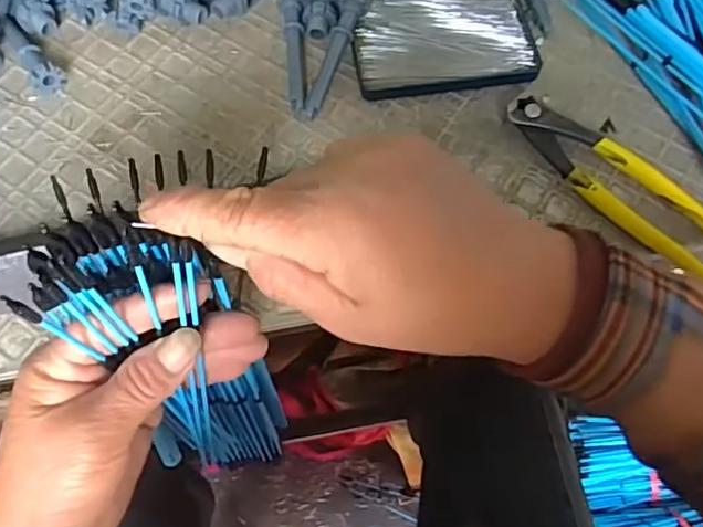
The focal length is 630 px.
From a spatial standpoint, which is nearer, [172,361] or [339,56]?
[172,361]

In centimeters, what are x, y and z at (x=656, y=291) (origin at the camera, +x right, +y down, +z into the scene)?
(10.7, 1.0, 21.8)

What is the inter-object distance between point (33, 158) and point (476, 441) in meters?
0.381

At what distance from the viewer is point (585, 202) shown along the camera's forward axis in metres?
0.399

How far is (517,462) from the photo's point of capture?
19.54 inches

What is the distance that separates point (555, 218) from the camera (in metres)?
0.399

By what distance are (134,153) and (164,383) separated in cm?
19.8

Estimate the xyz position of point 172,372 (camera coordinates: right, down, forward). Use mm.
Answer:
(-76, 46, 268)

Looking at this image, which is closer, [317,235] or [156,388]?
[317,235]

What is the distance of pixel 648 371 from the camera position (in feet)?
0.700

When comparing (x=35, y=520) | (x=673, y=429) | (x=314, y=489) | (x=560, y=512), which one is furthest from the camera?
(x=314, y=489)

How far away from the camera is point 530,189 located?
406 mm

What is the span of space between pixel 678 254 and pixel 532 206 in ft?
0.298

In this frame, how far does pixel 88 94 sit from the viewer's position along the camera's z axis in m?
0.425

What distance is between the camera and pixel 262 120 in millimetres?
420

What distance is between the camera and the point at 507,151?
416 mm

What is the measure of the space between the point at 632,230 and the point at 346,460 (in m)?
0.774

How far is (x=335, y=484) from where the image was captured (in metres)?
1.042

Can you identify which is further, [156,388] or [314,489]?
[314,489]

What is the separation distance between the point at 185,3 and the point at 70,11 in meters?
0.086

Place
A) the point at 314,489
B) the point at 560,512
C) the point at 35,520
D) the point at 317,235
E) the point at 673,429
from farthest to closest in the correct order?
the point at 314,489, the point at 560,512, the point at 35,520, the point at 673,429, the point at 317,235

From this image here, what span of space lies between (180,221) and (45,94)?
0.278 metres

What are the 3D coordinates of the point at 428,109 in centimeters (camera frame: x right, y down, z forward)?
(5.3, -10.6, 42.8)
